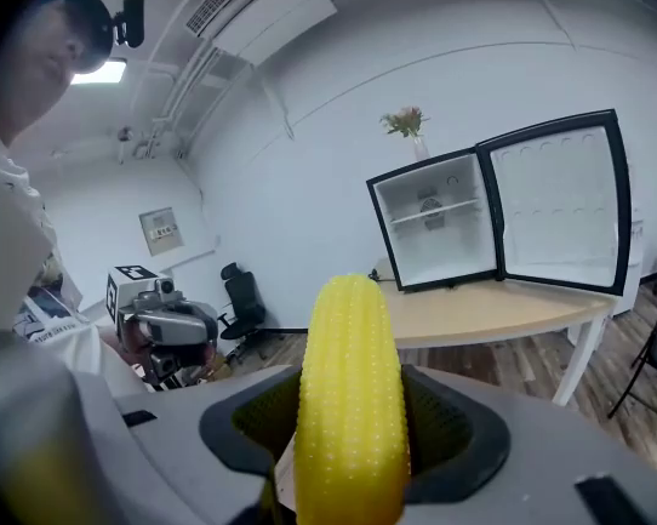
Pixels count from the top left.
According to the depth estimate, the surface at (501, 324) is 34.8 cm from the camera.
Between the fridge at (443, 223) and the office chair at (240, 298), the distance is 241.9 cm.
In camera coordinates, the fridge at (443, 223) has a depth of 73.7 cm.
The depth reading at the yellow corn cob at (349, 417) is 6.7 cm.
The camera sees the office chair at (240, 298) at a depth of 233.2 cm.
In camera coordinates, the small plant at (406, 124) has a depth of 63.1 cm.
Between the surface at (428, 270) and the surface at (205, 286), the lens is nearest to the surface at (428, 270).
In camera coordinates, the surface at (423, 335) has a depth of 46.3 cm.
